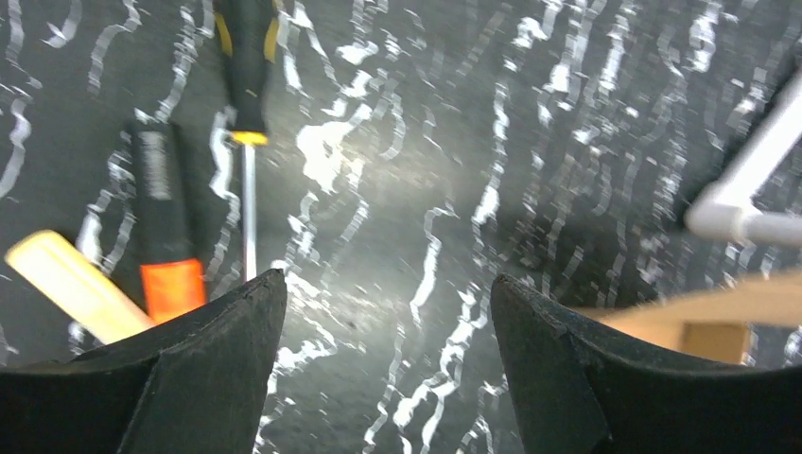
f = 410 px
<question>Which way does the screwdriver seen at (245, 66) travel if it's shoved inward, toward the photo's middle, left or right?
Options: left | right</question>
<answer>right</answer>
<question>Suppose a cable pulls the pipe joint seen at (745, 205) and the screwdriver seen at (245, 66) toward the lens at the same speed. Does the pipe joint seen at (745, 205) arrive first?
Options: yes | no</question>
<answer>no</answer>
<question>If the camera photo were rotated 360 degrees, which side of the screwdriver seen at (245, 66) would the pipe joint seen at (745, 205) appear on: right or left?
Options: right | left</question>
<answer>right</answer>
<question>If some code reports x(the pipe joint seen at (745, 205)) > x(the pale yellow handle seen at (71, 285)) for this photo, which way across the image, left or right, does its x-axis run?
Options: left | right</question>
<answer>right</answer>
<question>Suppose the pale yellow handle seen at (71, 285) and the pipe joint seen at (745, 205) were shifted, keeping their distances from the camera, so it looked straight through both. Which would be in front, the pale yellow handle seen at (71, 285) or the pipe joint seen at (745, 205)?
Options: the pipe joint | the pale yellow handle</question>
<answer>the pale yellow handle</answer>
